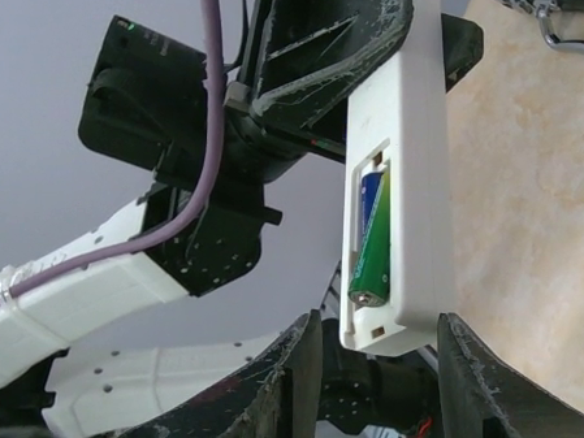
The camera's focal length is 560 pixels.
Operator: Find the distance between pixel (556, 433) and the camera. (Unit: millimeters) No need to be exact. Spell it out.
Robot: Sixty-seven millimetres
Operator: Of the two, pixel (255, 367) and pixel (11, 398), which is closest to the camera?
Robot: Pixel (255, 367)
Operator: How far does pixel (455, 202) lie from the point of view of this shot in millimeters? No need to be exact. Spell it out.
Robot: Six hundred twenty-one millimetres
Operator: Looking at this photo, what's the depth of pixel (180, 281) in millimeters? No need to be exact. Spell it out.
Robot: Three hundred eighty-two millimetres
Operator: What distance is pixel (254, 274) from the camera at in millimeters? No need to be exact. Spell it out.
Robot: Eight hundred eight millimetres
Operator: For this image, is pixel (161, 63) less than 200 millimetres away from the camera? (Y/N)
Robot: N
